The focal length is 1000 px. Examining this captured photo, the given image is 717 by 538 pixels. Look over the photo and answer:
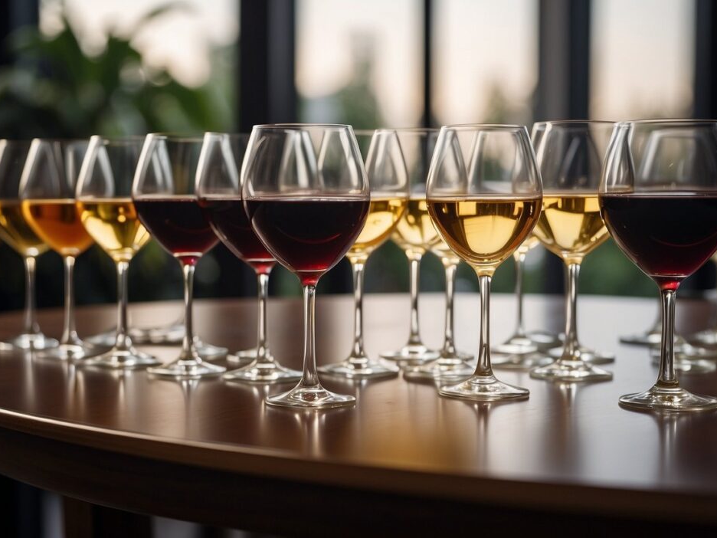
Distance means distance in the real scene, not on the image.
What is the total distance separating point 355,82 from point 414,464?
4278 millimetres

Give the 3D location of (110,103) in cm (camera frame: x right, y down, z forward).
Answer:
(-118, -78, 473)

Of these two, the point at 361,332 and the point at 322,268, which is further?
the point at 361,332

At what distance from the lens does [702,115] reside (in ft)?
13.8

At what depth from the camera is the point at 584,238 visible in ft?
4.03

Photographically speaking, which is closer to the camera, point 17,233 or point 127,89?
point 17,233

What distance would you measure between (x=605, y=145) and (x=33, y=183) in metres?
0.84

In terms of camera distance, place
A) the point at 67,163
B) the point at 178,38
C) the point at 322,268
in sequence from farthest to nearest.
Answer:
the point at 178,38
the point at 67,163
the point at 322,268

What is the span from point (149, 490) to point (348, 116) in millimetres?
4178

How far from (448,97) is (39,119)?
196 centimetres

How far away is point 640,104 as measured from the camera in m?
4.39

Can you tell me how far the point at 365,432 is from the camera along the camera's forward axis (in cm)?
91

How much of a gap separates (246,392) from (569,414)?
1.20 ft

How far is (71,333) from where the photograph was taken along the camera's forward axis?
1492 mm

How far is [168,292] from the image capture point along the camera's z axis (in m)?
4.94

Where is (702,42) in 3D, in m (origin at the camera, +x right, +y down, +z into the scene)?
(1.46, -0.96, 4.22)

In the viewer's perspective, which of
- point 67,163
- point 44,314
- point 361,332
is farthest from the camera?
point 44,314

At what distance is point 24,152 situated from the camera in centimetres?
160

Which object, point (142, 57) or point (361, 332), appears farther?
point (142, 57)

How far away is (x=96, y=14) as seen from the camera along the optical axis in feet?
18.1

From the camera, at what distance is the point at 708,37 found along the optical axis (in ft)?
13.8

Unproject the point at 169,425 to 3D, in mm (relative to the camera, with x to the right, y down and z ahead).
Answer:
(-178, 148, 938)

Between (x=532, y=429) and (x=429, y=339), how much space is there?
0.65 meters
